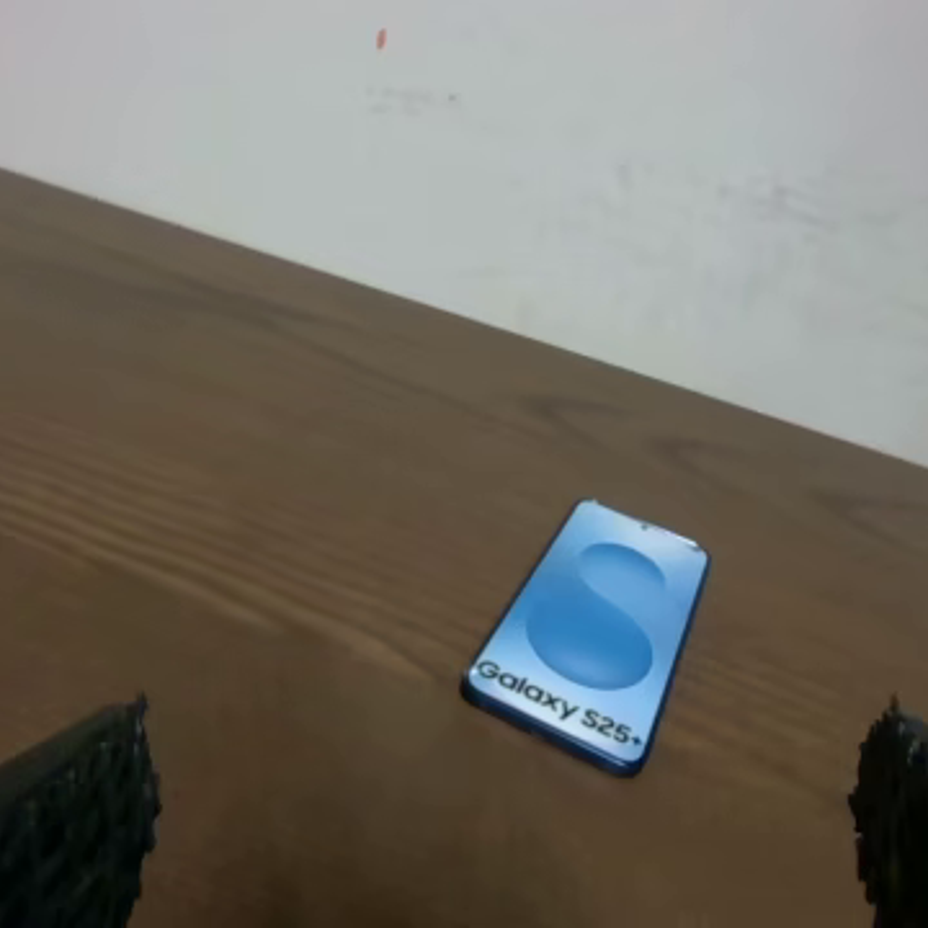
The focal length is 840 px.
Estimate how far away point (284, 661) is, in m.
0.31
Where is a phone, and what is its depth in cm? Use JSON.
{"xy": [570, 671], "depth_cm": 33.5}
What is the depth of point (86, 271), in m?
0.52
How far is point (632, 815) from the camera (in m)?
0.29
